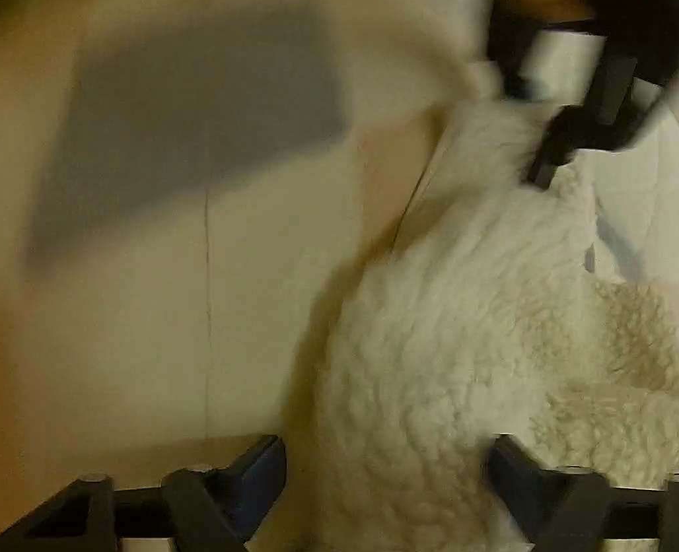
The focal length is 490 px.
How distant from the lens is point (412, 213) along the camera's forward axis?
0.202 meters

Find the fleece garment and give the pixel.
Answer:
(460, 364)

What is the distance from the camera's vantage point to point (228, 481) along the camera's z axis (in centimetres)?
9.8

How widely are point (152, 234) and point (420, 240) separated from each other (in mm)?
99

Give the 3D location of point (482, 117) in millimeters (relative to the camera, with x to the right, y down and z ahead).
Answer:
(72, -84, 240)

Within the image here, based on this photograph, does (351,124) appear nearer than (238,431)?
No

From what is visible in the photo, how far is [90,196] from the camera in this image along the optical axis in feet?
0.475

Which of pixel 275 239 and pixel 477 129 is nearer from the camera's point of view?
pixel 275 239

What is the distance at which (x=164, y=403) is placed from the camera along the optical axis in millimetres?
136

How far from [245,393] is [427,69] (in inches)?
7.52

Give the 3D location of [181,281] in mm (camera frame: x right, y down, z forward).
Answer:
(-49, 1, 149)

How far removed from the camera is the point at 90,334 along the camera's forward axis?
0.130 metres

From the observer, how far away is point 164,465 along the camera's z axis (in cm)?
13.0

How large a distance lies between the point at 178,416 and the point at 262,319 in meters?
0.041

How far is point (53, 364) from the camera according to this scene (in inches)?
4.82

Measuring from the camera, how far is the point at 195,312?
149 mm

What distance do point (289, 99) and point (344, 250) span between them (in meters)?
0.069

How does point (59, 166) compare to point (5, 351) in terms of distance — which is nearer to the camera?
point (5, 351)
